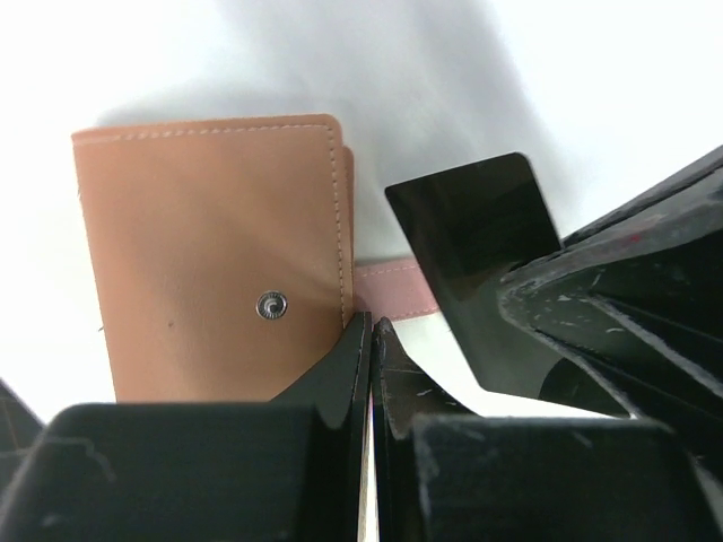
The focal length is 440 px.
What's the camera depth reading for point (410,108)? Answer in a sentence. I'd say 13.8 centimetres.
Estimate how far from the lens point (139,255) is. Answer in a sentence. The depth is 11.8 centimetres.
Please give distance of point (444,22) from point (139,255). Answer in a sentence. I'd say 11.3 centimetres.
Give me the depth of point (444,22). Tell me briefly. 13.4 centimetres.
Next: depth of point (96,82) minus depth of point (693,210). Answer in a sentence. I'd say 5.6 centimetres.
Estimate the camera's range to point (255,276). Answer in a sentence. I'd say 12.4 centimetres.
How far is point (693,210) away from point (410,108)? Answer in a sentence. I'd say 9.0 centimetres.
